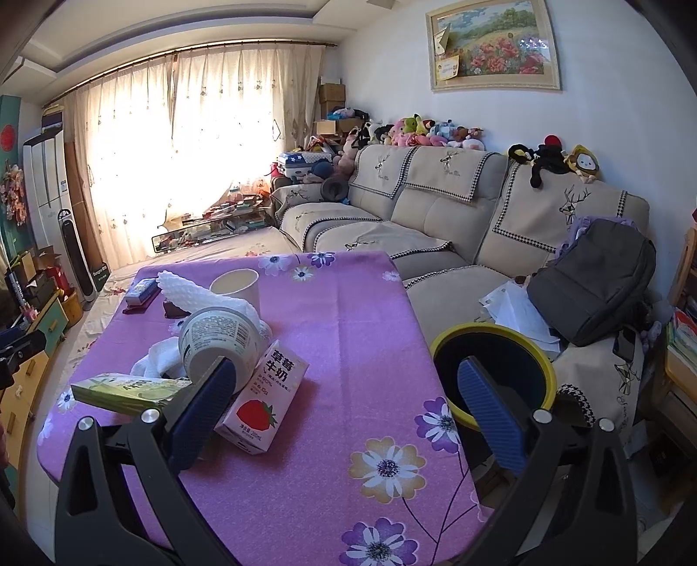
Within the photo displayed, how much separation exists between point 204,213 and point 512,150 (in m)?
2.777

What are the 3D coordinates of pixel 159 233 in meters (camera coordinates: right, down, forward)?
(-1.999, -0.556, 2.337)

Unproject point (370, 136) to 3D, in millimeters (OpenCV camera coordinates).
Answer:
(219, -1335, 2151)

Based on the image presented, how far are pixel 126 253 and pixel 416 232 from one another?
2.899 metres

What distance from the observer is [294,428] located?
0.252m

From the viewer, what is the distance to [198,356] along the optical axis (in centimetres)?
20.5

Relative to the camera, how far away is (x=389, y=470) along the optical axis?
20.7 centimetres

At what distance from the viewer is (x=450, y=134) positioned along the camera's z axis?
4.749 ft

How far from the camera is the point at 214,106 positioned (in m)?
2.070

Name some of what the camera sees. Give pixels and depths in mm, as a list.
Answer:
- beige sofa (436, 218): 1431 mm

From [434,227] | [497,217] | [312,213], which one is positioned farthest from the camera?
[312,213]

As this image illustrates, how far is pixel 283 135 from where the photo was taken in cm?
260.0

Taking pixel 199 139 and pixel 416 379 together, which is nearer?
pixel 416 379

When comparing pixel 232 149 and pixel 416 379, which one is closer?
pixel 416 379

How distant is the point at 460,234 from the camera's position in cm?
129.5

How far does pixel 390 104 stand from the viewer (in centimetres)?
194.2

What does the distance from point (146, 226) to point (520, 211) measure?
3206 millimetres

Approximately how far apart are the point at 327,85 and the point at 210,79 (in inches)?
51.08
